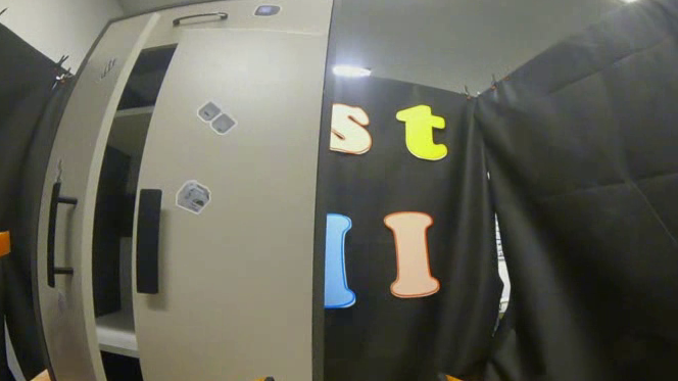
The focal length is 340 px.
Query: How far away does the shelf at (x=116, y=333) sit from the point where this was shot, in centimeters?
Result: About 44.5 cm.
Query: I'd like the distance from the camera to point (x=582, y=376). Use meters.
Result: About 0.514 m.
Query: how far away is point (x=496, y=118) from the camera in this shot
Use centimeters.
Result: About 109.0 cm.
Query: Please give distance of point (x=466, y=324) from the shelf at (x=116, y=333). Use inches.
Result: About 39.4 in.
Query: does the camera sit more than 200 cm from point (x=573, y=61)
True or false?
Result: False.
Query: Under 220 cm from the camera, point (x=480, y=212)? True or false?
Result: True.
